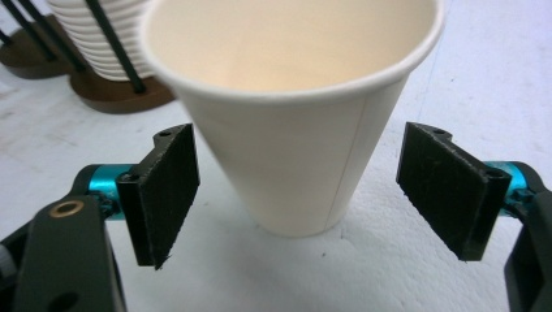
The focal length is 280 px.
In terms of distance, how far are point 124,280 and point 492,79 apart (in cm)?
22.6

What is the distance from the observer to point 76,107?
0.197 metres

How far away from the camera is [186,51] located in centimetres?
8.7

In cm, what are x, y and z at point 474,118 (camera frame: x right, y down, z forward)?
(10.8, -2.0, 15.3)

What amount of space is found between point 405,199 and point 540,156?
2.79 inches

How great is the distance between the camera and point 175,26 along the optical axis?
0.084 m

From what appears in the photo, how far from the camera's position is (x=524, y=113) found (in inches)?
5.98

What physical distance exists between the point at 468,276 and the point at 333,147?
3.30 inches

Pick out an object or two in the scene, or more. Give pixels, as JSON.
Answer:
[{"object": "single white paper cup", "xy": [293, 111]}]

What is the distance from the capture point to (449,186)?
3.05 inches

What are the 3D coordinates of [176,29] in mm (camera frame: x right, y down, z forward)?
(-30, -38, 84)

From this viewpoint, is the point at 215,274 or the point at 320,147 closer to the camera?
the point at 320,147

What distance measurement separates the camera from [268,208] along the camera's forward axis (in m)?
0.101

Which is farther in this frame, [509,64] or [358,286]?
[509,64]

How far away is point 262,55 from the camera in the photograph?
0.358 feet

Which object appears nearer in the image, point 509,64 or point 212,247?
point 212,247

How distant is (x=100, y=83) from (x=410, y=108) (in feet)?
0.661

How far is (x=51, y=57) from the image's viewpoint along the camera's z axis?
21.8 centimetres
